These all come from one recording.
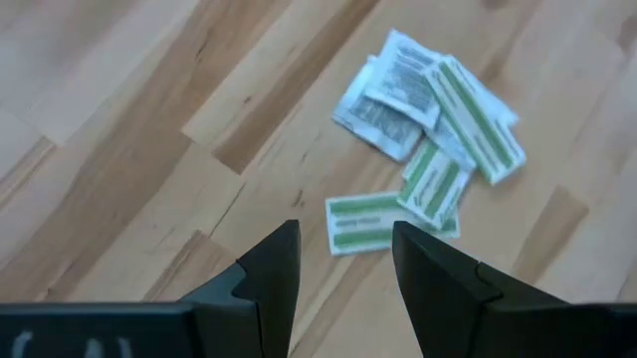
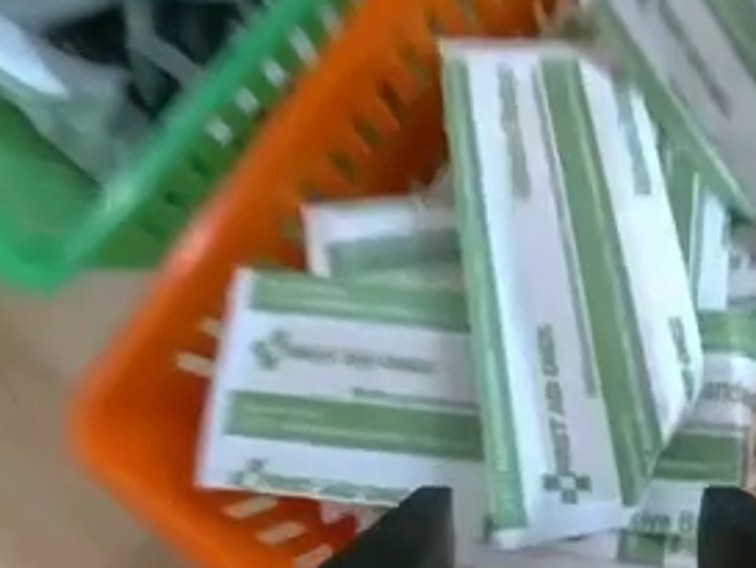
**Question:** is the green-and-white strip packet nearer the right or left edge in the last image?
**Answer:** right

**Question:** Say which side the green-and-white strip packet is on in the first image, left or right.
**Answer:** right

